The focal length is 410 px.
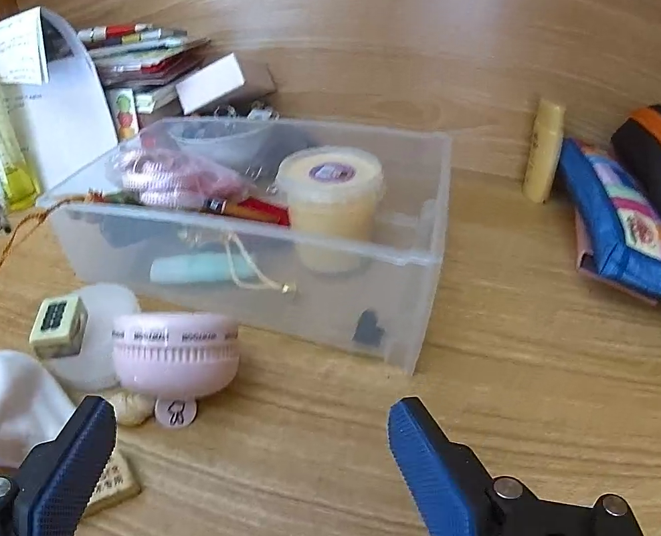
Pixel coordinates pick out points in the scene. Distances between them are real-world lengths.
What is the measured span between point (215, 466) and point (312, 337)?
0.090m

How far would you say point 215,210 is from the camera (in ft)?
0.915

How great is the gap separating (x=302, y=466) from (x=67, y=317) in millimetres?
140

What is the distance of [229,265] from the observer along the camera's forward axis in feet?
0.694

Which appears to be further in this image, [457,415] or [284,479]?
[457,415]

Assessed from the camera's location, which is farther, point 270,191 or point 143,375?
point 270,191

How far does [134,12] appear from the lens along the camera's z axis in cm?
37.5

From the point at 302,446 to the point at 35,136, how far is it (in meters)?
0.427

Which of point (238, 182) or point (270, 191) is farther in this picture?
point (270, 191)

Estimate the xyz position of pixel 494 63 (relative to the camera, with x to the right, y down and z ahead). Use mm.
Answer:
(169, -198, 348)

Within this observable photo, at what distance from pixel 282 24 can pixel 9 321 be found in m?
0.373

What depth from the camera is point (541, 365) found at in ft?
0.725

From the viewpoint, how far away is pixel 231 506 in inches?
6.08

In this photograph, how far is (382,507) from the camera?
157mm

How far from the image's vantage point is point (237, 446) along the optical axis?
0.178 meters

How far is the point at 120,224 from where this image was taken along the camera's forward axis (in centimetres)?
21.5

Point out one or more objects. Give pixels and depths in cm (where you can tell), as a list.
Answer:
- pink round case (176, 351): 15.9 cm
- yellow tub (330, 201): 23.3 cm
- blue pouch (624, 231)
- small wooden tag (116, 482): 14.6 cm

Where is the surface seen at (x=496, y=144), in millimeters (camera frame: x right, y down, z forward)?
(178, -130, 397)
